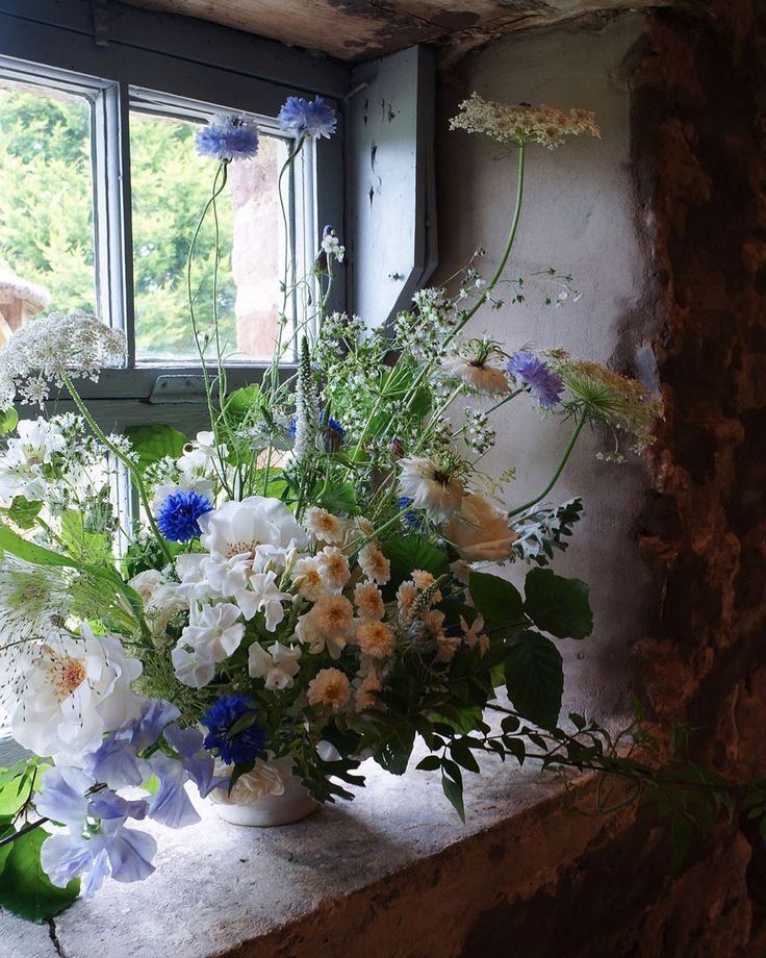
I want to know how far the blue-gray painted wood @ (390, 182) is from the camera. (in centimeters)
175.9
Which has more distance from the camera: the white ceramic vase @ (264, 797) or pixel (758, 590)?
pixel (758, 590)
